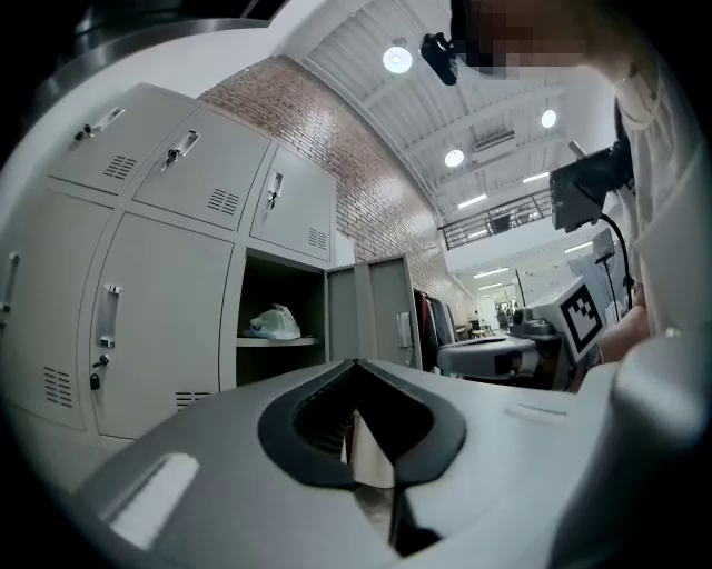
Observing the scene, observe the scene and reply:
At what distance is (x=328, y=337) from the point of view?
0.474 meters

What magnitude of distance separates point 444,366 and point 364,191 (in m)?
2.022

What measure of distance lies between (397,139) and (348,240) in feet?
12.297

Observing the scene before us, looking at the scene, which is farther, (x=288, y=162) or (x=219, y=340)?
(x=288, y=162)

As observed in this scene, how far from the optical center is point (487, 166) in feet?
10.765

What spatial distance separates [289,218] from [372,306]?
356mm

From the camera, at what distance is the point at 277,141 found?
1.578 ft

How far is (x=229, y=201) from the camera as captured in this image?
0.334m

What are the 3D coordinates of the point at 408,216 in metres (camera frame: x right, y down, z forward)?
(0.927, -1.189, 2.816)

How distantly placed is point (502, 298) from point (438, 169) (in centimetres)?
396.0

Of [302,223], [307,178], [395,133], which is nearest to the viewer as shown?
[302,223]

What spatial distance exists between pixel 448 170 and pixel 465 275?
292.7 cm

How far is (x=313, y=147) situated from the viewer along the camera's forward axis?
1.313 m

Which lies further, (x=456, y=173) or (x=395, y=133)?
(x=456, y=173)

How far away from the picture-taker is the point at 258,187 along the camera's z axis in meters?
0.404

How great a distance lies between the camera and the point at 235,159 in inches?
13.87

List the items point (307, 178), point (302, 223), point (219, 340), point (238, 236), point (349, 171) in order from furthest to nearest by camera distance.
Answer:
point (349, 171) > point (307, 178) > point (302, 223) > point (238, 236) > point (219, 340)

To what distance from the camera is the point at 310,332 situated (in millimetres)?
548

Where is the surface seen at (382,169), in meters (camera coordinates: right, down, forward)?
(0.423, -1.901, 2.492)

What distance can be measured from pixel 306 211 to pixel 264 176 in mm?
176

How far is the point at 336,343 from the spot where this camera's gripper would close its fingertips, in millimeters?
382

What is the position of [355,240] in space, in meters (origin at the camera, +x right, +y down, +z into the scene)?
(-0.013, -0.369, 1.449)

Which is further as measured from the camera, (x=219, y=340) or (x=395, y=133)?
(x=395, y=133)

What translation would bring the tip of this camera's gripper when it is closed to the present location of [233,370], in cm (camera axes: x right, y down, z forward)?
(-25.7, 12.5, 16.0)

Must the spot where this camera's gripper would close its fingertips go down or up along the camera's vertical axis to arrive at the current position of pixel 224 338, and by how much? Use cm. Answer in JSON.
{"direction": "down", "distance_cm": 5.9}

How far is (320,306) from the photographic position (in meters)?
0.535

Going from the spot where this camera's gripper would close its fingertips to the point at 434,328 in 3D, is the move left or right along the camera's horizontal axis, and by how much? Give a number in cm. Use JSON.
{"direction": "right", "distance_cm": 51.1}
